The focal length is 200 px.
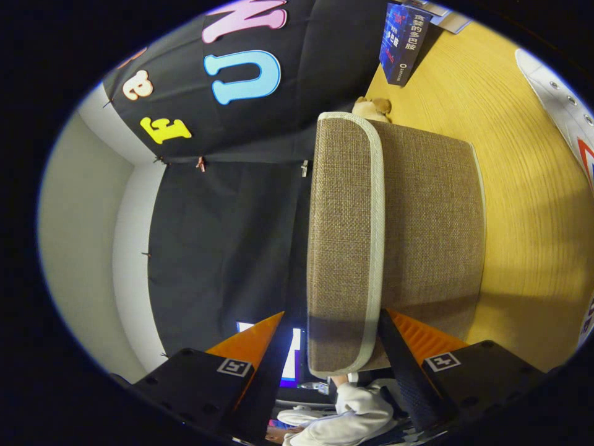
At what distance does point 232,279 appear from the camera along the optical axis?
3.652ft

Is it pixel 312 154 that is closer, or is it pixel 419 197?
pixel 419 197

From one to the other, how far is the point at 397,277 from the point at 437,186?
93 mm

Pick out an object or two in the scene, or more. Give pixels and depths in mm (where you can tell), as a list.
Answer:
- small tan toy (372,108): 403 mm
- yellow wood table (528,204)
- box (429,229): 134 mm
- dark blue card (401,43)

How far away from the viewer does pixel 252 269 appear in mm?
1110

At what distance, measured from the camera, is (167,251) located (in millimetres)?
1190

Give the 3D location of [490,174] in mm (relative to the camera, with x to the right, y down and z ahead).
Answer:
(187, -60, 127)

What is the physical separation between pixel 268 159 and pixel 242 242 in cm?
58.0

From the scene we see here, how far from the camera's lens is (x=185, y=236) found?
1.193m

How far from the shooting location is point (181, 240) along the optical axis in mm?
1193

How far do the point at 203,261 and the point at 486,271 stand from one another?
4.261 ft

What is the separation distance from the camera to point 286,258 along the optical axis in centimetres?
109.3

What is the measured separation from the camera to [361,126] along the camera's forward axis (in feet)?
0.425

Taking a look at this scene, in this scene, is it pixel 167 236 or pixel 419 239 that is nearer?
pixel 419 239

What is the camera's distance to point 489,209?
0.132 meters

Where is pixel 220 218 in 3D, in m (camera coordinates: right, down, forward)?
(-0.470, -0.035, 1.184)

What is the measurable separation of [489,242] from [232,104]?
1017mm

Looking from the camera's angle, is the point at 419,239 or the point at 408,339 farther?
the point at 419,239
